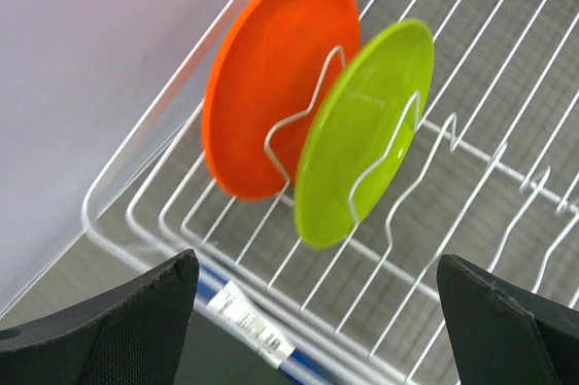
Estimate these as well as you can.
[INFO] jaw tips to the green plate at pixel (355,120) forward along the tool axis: 9.9 cm
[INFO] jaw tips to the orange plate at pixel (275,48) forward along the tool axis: 13.5 cm
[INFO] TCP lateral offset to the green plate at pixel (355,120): right 1.8 cm
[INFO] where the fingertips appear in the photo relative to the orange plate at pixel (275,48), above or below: below
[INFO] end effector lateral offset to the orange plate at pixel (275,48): left 2.7 cm
